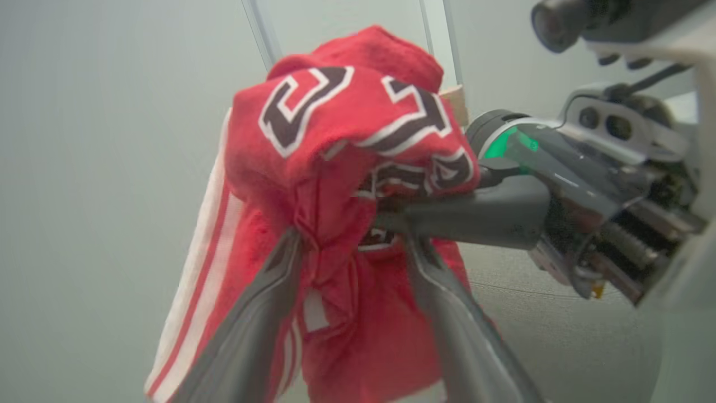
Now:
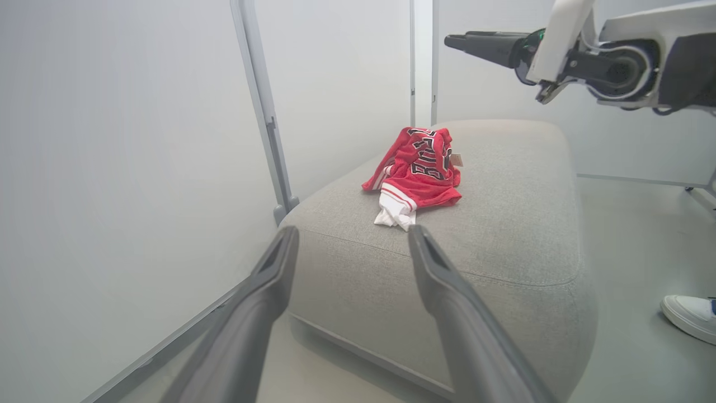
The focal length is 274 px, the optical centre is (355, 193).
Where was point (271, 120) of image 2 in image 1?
hidden
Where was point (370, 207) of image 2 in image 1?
hidden
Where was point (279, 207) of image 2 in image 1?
hidden
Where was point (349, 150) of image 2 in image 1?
hidden
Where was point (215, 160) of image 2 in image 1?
hidden
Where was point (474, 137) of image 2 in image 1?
hidden
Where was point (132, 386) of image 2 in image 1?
out of view
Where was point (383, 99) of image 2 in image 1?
hidden
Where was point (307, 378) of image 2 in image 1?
out of view
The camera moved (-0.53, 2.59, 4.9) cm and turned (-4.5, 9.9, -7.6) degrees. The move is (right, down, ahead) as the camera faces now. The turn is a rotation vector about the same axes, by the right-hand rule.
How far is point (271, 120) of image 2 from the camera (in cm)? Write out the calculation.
Same point in image 1: hidden, so can't triangulate
Estimated depth ≈ 77.7 cm
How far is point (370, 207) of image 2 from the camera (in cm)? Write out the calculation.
Same point in image 1: hidden, so can't triangulate
Estimated depth ≈ 49.0 cm
